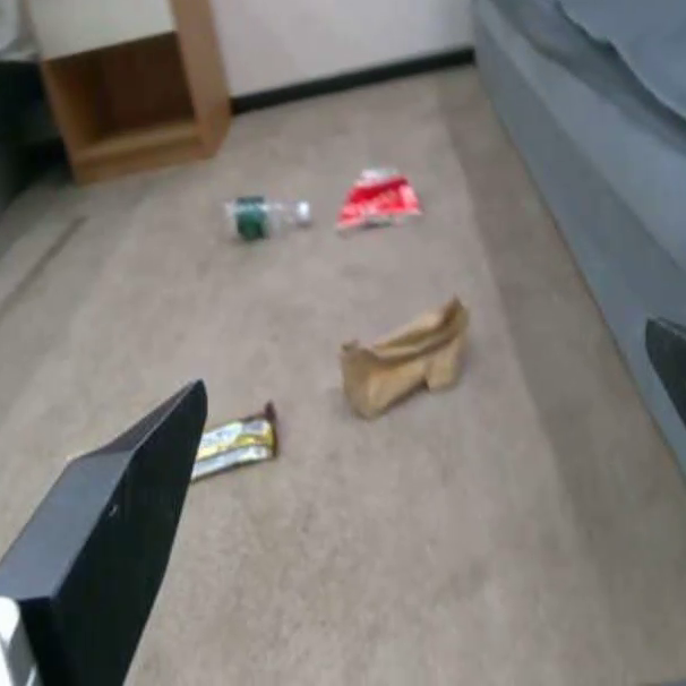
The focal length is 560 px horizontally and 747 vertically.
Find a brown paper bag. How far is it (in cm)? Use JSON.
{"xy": [417, 356], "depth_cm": 71.6}
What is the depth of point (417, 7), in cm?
175.0
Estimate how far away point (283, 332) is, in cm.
87.5
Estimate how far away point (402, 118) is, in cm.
153.2
